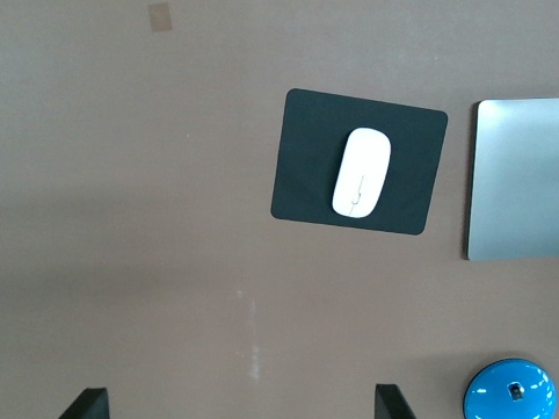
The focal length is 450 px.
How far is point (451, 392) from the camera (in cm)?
66.4
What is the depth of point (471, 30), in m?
0.540
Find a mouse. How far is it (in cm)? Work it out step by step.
Pixel: (365, 160)
Edge pixels: (350, 217), (374, 129)
Size in the image = sqrt((374 - 350)^2 + (217 - 129)^2) = 91 px
True size ≈ 11.3 cm
Distance from the camera = focal length * true size / size in the image = 450 * 11.3 / 91 = 55.9 cm
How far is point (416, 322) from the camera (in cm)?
63.0
